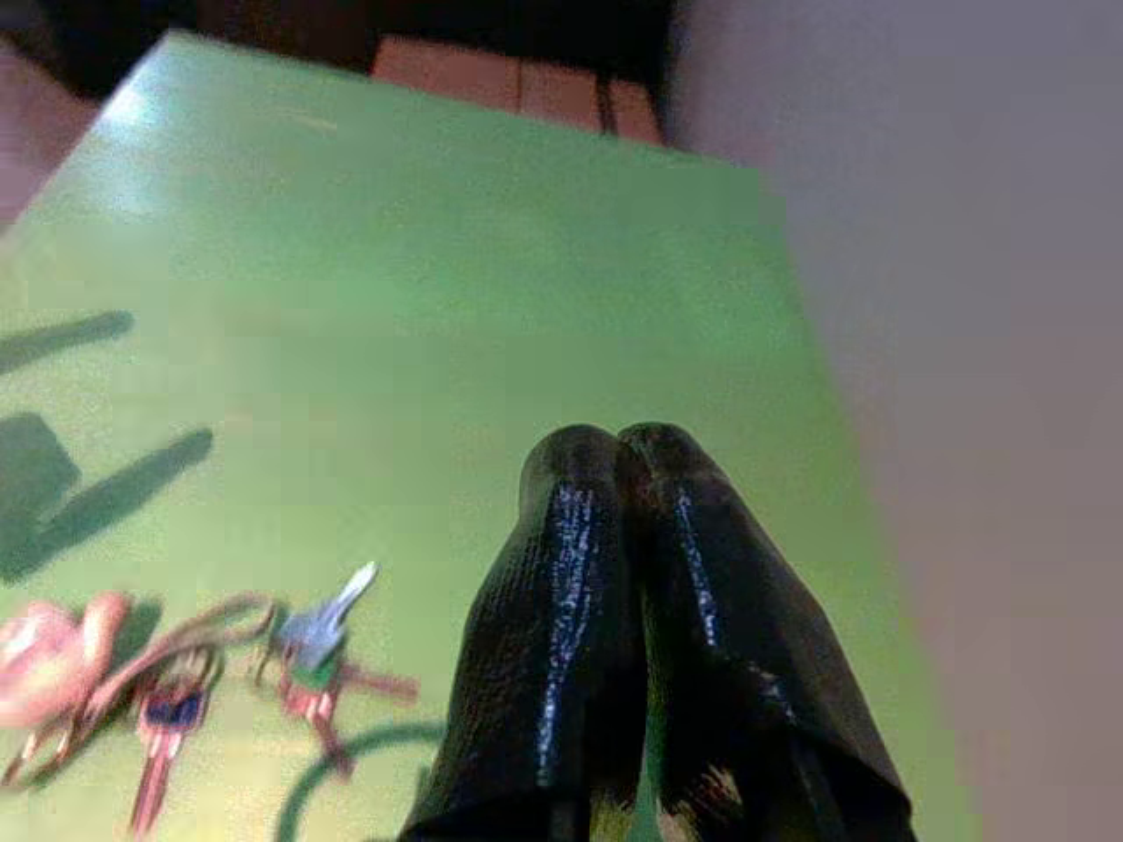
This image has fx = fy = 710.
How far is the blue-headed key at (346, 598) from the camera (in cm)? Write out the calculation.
Actual span: about 4.1 cm
Endpoints: (293, 652), (376, 569)
Span in the image = sqrt((376 - 293)^2 + (652 - 569)^2) = 117 px
Distance = focal length * actual span / span in the image = 710 * 4.1 / 117 = 24.9 cm
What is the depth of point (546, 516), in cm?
7.1
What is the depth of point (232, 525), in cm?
27.4
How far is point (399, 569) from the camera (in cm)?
27.7
